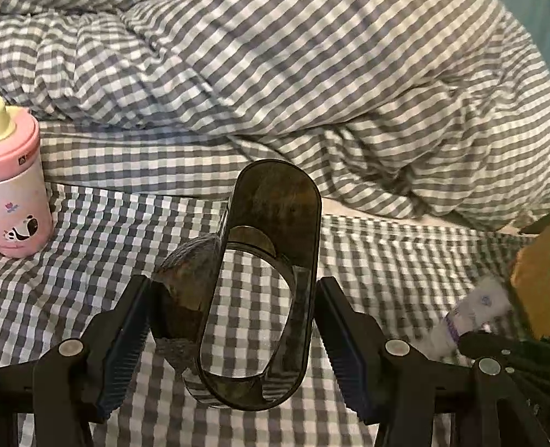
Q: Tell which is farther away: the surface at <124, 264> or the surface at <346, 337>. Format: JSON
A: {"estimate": "surface at <124, 264>"}
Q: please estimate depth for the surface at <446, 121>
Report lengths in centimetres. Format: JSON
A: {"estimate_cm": 33.3}
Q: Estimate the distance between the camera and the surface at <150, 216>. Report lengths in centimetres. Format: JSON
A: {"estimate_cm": 35.1}
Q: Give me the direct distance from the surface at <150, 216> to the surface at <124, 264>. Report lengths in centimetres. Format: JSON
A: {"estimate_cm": 7.2}
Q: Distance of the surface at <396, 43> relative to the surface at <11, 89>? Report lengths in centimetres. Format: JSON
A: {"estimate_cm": 42.3}
